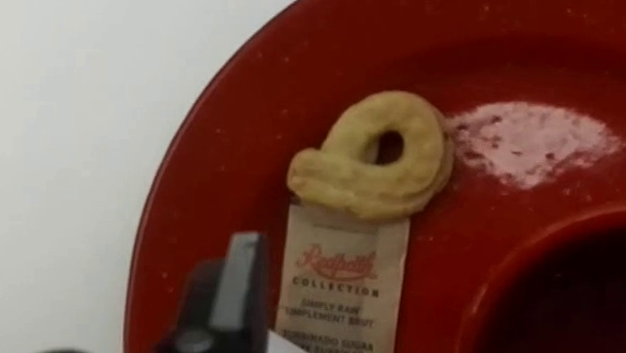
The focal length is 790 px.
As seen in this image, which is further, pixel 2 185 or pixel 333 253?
pixel 2 185

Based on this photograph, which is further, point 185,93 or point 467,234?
point 185,93

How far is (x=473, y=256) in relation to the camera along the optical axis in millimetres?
264

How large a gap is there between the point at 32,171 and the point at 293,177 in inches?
4.41

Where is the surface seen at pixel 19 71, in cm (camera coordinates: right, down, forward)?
(-11.4, -4.1, 30.9)

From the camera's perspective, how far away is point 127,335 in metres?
0.27

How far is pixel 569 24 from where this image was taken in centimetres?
24.9

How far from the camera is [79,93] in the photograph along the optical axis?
0.30 metres

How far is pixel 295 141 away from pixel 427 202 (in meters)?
0.05

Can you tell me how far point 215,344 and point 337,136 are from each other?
0.15 meters

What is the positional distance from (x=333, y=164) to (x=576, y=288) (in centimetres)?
8.9

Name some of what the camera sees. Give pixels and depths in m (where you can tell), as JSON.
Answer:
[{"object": "ring biscuit", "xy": [384, 158]}, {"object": "sugar packet", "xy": [343, 285], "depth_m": 0.267}, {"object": "cup", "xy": [598, 307], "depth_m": 0.253}]

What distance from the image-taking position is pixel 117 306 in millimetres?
295

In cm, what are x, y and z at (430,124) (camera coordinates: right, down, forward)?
(3.8, -1.7, 25.3)

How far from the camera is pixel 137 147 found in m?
0.30

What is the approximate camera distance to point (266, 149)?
0.870ft

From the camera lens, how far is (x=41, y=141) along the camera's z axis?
305mm
